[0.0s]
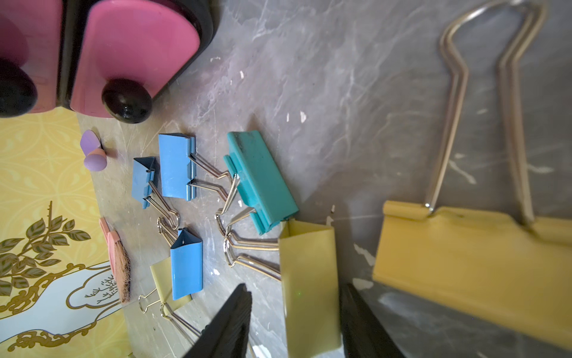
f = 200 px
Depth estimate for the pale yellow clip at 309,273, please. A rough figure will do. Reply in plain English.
89 mm, roughly.
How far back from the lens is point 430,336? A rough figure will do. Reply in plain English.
Roughly 78 mm.
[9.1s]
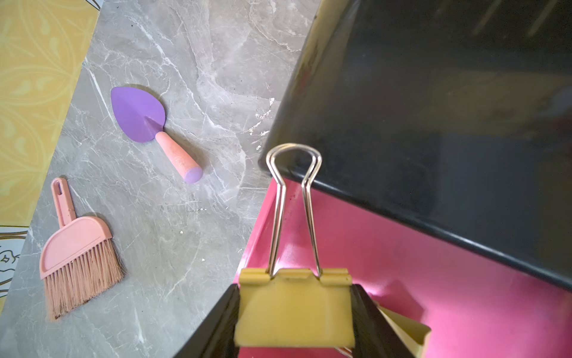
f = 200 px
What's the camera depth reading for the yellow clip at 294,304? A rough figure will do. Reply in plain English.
The yellow clip at 294,304 sits about 86 mm away.
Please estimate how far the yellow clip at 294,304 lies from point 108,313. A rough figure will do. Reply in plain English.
Roughly 352 mm in a straight line.
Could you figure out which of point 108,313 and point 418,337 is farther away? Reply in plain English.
Point 108,313, it's more distant.
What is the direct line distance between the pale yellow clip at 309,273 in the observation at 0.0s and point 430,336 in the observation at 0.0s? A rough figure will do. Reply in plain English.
I get 51 mm.
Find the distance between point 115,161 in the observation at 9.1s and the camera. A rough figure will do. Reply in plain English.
About 320 mm.
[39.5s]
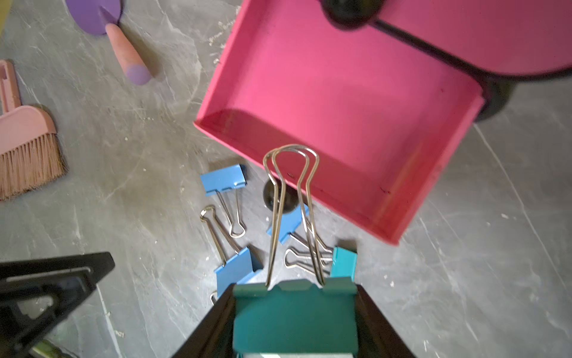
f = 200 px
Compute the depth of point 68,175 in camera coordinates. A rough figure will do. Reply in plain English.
Maybe 293 mm.
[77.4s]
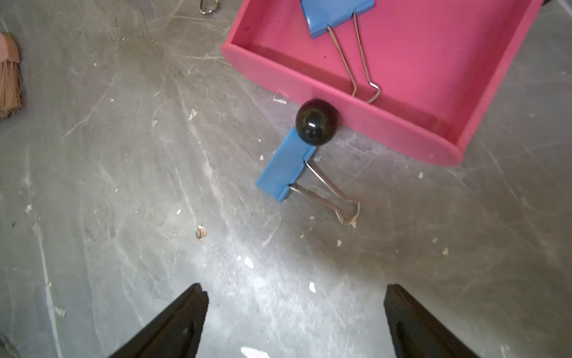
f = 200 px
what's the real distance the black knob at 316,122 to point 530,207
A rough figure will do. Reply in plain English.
Approximately 158 mm.
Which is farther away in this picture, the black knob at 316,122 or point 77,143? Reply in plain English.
The more distant is point 77,143.
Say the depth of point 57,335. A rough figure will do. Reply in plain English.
Close to 197 mm.
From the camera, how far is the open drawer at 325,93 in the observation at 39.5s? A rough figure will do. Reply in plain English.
The open drawer at 325,93 in the observation at 39.5s sits about 184 mm away.
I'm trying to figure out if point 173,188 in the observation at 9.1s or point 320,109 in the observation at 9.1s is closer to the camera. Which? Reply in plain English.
Point 320,109 in the observation at 9.1s, it seems.
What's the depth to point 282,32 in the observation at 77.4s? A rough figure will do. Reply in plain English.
Around 175 mm.
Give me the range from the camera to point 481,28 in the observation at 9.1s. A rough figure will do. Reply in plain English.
83 mm or so.
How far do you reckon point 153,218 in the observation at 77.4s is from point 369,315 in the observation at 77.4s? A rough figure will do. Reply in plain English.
Roughly 203 mm in a straight line.
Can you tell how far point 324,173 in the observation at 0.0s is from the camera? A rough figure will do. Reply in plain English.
Depth: 97 mm.
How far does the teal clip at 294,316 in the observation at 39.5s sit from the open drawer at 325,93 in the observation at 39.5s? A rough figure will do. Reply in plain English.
Around 164 mm.
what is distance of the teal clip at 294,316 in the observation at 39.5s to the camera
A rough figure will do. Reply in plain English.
About 83 mm from the camera.
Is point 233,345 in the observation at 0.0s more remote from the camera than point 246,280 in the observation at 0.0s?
nope
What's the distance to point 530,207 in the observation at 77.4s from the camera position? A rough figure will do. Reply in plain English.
Approximately 139 mm.
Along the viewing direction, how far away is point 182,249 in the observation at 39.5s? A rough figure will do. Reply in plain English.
262 mm.
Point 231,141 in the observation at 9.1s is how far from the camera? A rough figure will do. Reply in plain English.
Around 293 mm.
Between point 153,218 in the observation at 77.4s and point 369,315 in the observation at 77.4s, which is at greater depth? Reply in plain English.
My answer is point 153,218 in the observation at 77.4s.
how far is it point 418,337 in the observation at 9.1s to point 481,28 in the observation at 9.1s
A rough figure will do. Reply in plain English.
The distance is about 142 mm.
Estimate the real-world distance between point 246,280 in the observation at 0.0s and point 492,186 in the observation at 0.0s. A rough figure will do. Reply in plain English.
Best guess: 145 mm.
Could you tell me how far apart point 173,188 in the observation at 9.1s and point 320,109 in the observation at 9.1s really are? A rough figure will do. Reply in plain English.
283 mm or so.
